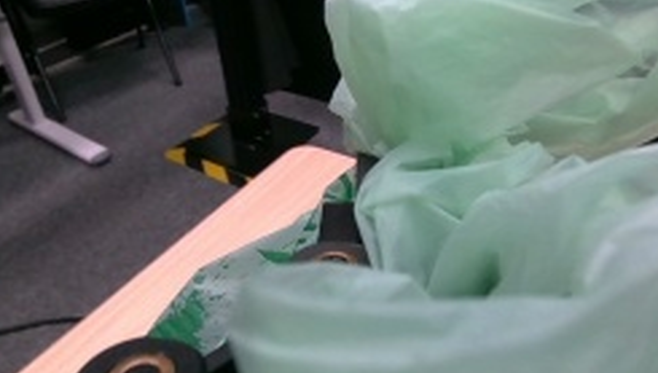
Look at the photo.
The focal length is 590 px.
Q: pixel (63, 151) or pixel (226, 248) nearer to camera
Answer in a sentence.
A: Pixel (226, 248) is nearer.
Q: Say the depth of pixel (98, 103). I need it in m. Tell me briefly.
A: Roughly 2.144 metres.
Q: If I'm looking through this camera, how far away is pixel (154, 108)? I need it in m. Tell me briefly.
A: Approximately 2.090 metres.
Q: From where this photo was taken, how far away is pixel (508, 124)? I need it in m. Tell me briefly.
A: Maybe 0.096 metres.
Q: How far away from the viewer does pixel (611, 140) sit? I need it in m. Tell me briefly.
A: 0.096 metres, roughly.
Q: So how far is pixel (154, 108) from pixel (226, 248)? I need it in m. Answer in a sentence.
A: They're about 1.664 metres apart.
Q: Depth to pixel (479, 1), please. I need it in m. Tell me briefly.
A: Close to 0.090 metres.
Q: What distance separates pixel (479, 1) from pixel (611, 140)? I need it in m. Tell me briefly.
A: Estimated: 0.033 metres.
